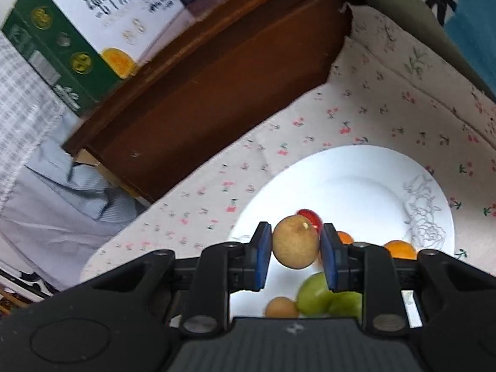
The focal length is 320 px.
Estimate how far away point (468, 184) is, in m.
0.222
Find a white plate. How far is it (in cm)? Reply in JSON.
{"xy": [373, 192], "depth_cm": 26.5}
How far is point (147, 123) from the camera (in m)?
0.423
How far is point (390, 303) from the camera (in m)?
0.065
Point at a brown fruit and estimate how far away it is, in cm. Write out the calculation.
Position in the image: (294, 235)
Endpoints: (294, 269), (296, 215)
Apparent size = √((296 - 294)² + (269 - 215)²) = 54 px
Physical size ≈ 2.5 cm
Depth = focal length · physical size / apparent size = 320 · 2.5 / 54 = 14.8 cm
